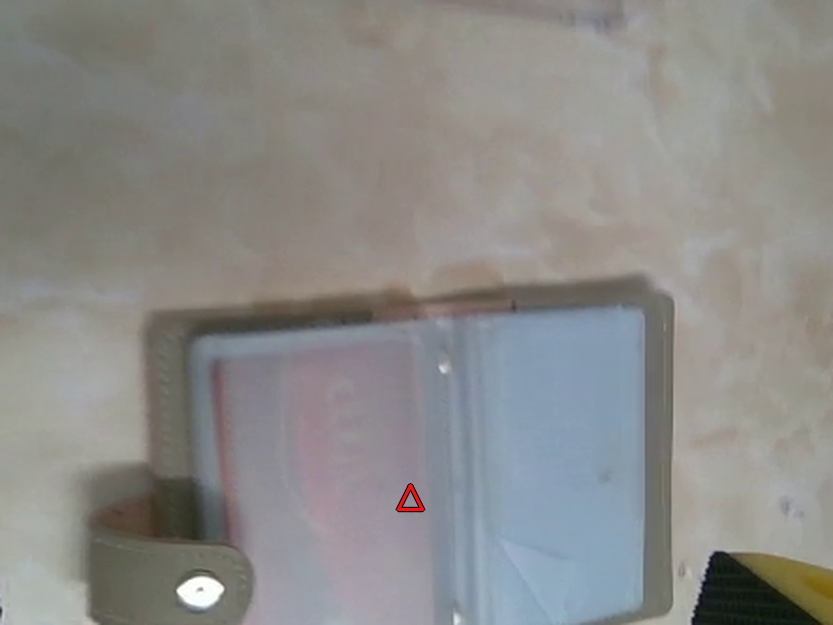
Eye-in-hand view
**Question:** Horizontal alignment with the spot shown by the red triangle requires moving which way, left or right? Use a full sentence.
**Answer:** The spot shown by the red triangle is positioned to the gripper's right.

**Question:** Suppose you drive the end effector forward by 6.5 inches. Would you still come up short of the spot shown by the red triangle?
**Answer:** No.

